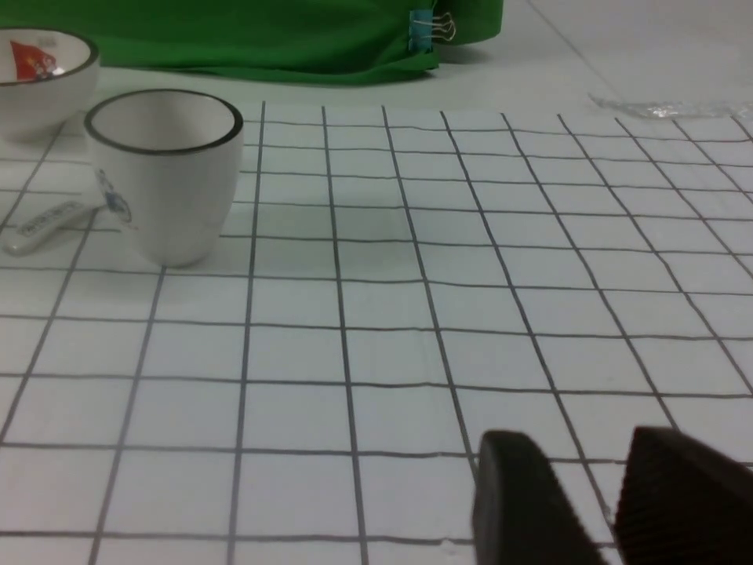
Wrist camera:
If every pixel's x were replaced by width minus x, which side would the cup land on, right or left?
right
Poking the cup so it moves toward the image's vertical centre line: left or right side?
left
